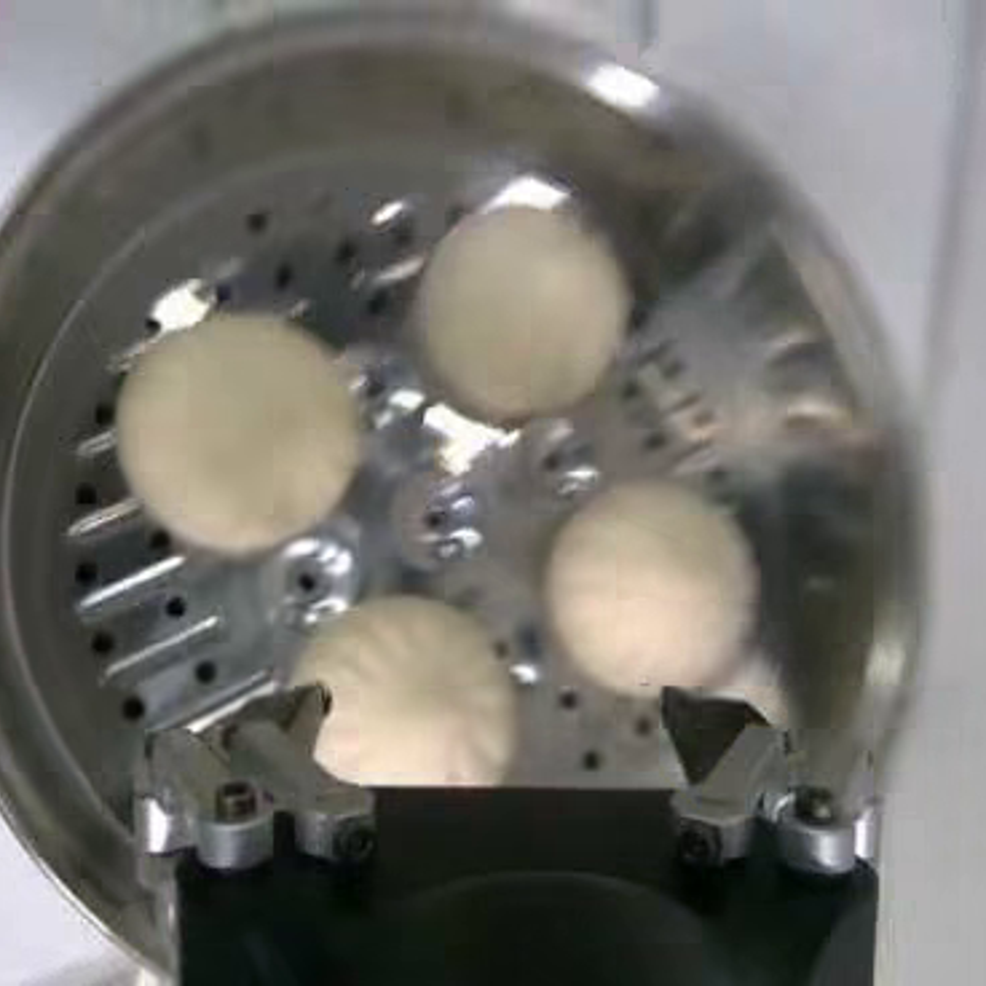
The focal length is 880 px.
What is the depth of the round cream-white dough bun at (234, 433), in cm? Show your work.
Physical size ≈ 7.4 cm
Endpoints: (124, 475), (350, 391)
Size in pixels = sqrt((350 - 124)^2 + (475 - 391)^2) = 241 px
Distance = focal length * physical size / size in pixels = 880 * 7.4 / 241 = 27.0 cm
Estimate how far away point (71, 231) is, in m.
0.252
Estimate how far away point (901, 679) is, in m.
0.264
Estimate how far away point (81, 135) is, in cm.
23.2
